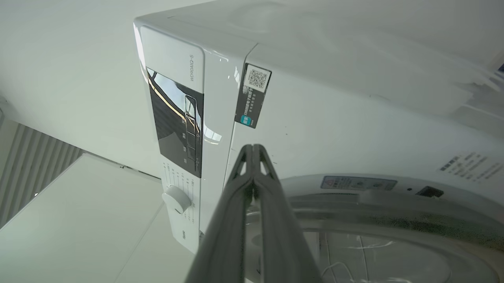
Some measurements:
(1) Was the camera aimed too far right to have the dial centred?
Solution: yes
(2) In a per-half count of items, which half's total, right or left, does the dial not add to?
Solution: right
